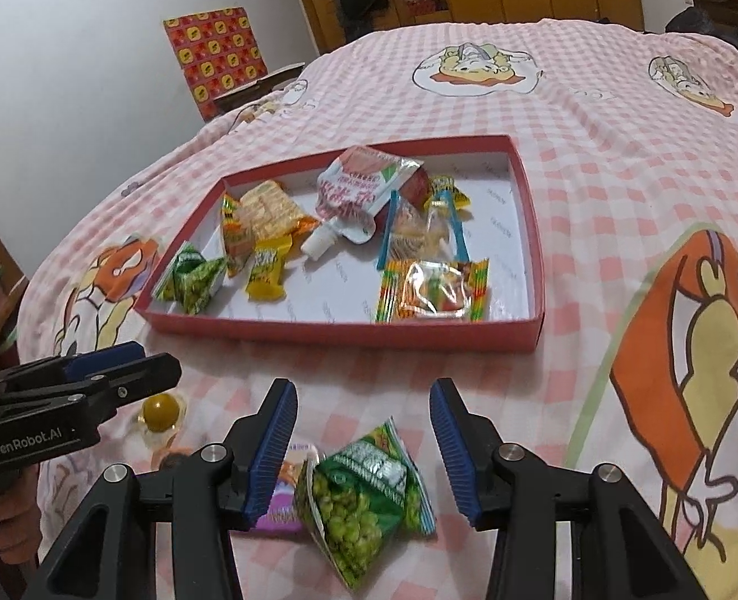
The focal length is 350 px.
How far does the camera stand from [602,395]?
12.9cm

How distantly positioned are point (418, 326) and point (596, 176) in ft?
0.674

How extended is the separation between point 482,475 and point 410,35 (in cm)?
102.5

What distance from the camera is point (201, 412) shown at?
7.45 inches

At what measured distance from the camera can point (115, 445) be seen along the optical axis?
0.177m

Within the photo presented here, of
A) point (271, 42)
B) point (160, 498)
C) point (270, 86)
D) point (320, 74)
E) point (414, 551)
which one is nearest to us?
point (160, 498)

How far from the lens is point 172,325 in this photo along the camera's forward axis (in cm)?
22.1

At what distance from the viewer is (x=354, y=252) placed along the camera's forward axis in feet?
0.773

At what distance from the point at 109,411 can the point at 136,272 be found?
239 millimetres

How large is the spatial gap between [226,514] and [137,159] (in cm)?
197.7

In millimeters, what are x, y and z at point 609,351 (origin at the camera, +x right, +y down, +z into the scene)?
(121, 26, 141)

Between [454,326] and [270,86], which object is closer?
[454,326]

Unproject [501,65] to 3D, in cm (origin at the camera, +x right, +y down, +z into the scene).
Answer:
(28.1, -49.4, 56.8)

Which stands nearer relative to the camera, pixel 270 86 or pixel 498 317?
pixel 498 317

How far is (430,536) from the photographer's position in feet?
0.382

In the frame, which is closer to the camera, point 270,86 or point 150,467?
point 150,467

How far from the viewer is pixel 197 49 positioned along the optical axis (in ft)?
5.174

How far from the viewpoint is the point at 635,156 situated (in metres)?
0.218

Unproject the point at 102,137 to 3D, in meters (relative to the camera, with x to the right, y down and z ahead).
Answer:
(-1.326, -0.811, 1.193)

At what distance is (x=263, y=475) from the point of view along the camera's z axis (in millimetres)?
77

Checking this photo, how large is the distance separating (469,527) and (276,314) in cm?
16.8

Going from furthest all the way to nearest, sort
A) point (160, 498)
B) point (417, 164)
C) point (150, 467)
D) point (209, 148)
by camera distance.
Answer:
point (209, 148), point (417, 164), point (150, 467), point (160, 498)

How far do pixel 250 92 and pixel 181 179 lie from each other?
1.767m
